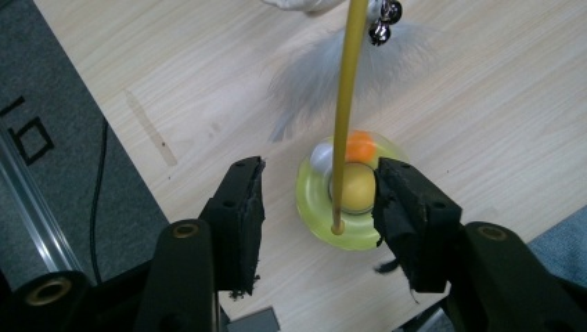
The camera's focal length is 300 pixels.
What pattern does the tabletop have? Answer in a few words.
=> Pale wood grain
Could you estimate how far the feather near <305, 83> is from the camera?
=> Around 27.5 centimeters
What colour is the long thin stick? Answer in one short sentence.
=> The stick is yellow.
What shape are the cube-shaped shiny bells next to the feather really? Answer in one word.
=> Round
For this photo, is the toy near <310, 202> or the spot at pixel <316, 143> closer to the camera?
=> The toy near <310, 202>
